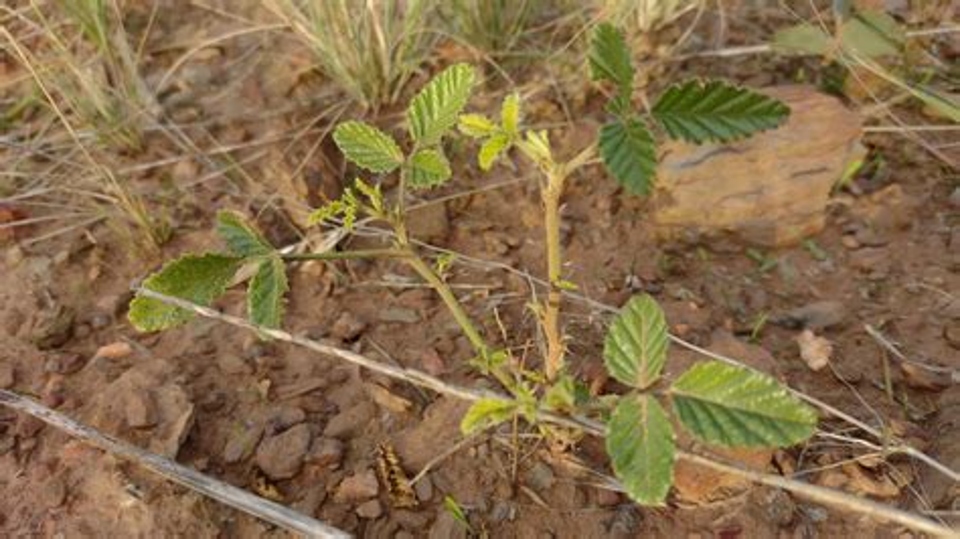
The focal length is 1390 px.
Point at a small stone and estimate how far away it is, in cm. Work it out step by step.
Position in the image: (815, 317)
Endpoints: (776, 321), (845, 313)
Apparent size = sqrt((845 - 776)^2 + (321 - 313)^2) = 69 px
True size: about 2.6 cm
Depth = focal length * true size / apparent size = 1390 * 2.6 / 69 = 52.4 cm
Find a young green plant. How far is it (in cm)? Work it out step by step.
Position in the image: (628, 335)
Endpoints: (221, 213), (811, 414)
Apparent size = sqrt((811 - 221)^2 + (414 - 213)^2) = 623 px
True size: about 17.7 cm
Depth = focal length * true size / apparent size = 1390 * 17.7 / 623 = 39.5 cm
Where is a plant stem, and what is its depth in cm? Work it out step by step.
Position in the image: (553, 274)
Endpoints: (553, 171), (553, 377)
Apparent size = 377 - 171 = 206 px
True size: about 6.5 cm
Depth = focal length * true size / apparent size = 1390 * 6.5 / 206 = 43.9 cm
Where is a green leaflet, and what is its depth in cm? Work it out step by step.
Position in the image: (740, 408)
Endpoints: (671, 390), (815, 426)
Apparent size = sqrt((815 - 671)^2 + (426 - 390)^2) = 148 px
True size: about 4.1 cm
Depth = focal length * true size / apparent size = 1390 * 4.1 / 148 = 38.5 cm
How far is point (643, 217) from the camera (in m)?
0.564
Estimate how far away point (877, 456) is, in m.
0.457
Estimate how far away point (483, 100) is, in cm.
60.9
